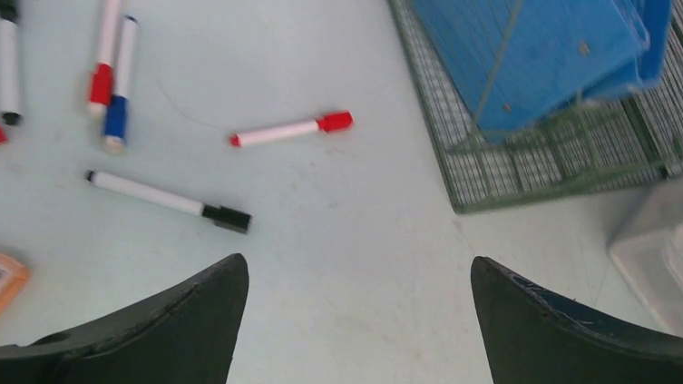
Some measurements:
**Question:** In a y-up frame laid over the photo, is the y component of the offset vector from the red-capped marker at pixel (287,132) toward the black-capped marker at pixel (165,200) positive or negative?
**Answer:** Negative.

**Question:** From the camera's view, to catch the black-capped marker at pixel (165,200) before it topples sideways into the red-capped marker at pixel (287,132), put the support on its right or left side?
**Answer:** Right.

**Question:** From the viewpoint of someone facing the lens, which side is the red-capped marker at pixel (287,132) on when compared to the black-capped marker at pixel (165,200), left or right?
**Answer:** Left.

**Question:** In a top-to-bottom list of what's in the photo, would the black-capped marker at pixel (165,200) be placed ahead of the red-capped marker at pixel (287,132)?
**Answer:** No.

